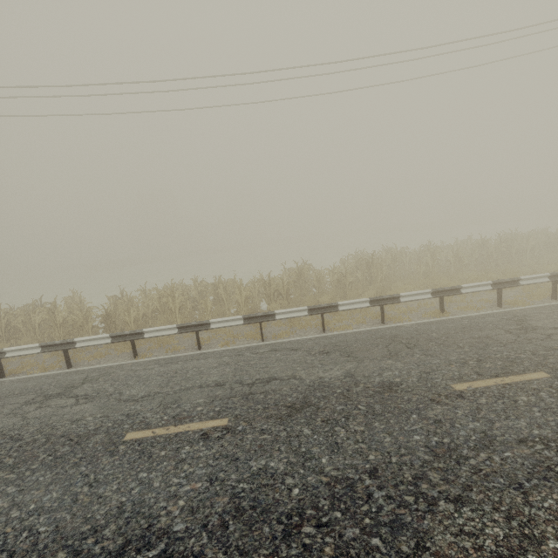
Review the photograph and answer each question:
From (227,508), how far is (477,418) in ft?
12.5

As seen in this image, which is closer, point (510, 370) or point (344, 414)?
point (344, 414)

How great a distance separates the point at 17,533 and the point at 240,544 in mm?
2772

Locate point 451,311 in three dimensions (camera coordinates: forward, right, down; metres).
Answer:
(9.66, 5.96, 1.13)

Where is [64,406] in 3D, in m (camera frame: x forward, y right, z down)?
(6.04, -4.65, 2.77)

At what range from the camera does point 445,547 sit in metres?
2.71

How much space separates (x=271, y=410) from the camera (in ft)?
16.5

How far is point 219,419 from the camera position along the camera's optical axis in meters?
4.95

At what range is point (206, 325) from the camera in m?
8.60

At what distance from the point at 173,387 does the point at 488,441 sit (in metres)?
5.82

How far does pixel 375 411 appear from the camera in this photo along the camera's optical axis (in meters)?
4.66

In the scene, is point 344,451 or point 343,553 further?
point 344,451

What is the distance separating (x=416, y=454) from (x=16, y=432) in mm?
7037

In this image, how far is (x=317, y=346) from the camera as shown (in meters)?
7.65

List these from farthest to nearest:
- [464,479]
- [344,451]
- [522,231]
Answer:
[522,231]
[344,451]
[464,479]

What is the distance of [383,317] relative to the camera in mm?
9141

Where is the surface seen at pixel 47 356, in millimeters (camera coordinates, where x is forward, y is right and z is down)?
(10086, -8368, 2789)

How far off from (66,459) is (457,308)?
37.0 feet

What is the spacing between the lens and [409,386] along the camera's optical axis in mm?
5238

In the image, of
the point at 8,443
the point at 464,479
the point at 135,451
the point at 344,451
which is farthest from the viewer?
the point at 8,443

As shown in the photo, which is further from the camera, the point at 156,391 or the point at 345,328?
the point at 345,328
